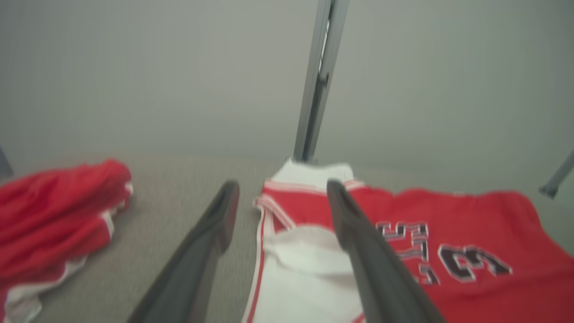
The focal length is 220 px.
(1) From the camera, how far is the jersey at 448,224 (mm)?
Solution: 280 mm
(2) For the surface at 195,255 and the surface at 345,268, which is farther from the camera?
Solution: The surface at 345,268
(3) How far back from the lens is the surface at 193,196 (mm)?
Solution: 279 mm
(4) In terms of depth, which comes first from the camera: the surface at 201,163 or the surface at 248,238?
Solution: The surface at 248,238
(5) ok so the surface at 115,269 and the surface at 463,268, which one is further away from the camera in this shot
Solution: The surface at 463,268
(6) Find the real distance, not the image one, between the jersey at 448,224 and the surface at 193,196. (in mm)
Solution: 332 mm
